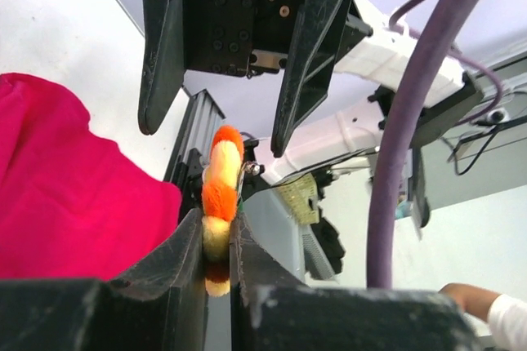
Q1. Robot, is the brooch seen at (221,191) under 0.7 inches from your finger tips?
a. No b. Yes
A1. a.

